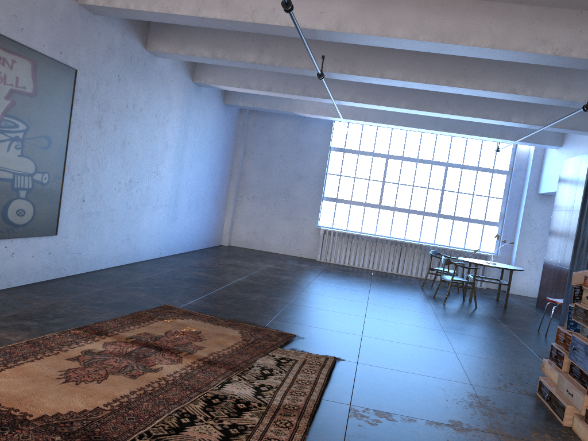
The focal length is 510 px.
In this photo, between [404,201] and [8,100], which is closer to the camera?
[8,100]

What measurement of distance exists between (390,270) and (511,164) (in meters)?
4.04

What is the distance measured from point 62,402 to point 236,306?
11.4 feet

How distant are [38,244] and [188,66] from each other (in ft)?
16.1

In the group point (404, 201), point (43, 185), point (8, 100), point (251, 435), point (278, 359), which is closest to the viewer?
point (251, 435)

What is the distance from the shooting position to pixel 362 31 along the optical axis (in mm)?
5798

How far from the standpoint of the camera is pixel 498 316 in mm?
8880

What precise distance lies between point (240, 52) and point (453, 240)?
7623 millimetres

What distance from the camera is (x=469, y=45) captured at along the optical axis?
5.65m

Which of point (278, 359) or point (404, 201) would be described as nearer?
point (278, 359)

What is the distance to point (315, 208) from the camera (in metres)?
13.4

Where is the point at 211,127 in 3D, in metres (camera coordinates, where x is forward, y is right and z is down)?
(11.39, -2.35, -2.33)

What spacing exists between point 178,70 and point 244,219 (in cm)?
510

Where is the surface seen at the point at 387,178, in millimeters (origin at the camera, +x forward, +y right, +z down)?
(13221, 1862, -1372)

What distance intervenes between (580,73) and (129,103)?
6.65 metres

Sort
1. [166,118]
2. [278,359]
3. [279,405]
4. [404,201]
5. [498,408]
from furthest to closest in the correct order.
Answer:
1. [404,201]
2. [166,118]
3. [278,359]
4. [498,408]
5. [279,405]

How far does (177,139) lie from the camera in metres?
9.75

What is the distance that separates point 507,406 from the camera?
173 inches

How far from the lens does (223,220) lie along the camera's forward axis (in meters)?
13.3

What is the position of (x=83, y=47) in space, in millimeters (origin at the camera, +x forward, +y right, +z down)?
(6486, -2963, -2350)

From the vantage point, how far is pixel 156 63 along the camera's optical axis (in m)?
8.44

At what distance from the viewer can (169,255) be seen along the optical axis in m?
10.2

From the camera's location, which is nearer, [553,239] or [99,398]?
[99,398]
